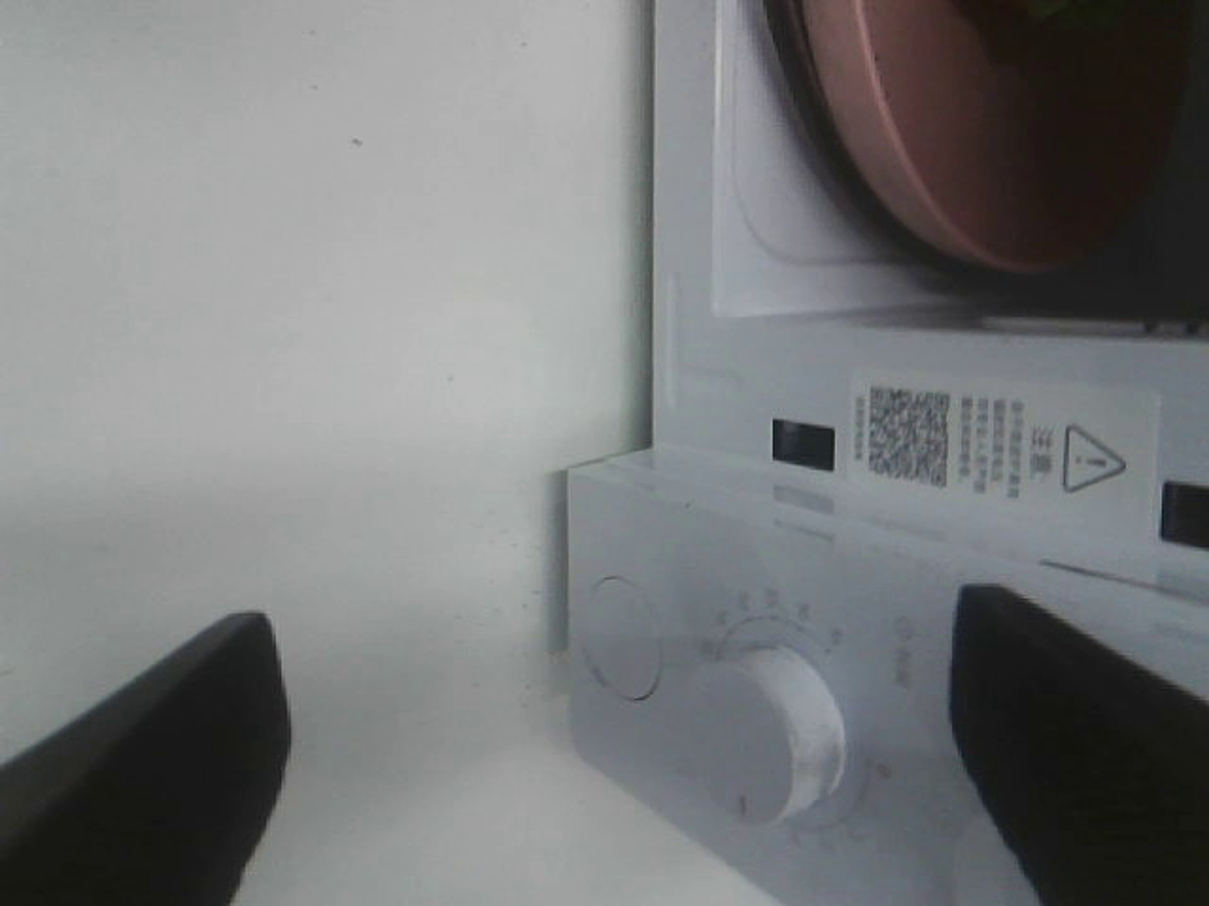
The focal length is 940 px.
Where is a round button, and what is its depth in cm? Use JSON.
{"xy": [618, 633], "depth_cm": 25.1}
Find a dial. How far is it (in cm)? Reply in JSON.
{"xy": [766, 725], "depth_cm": 20.7}
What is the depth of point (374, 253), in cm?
25.1
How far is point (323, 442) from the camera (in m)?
0.250
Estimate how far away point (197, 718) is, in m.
0.100
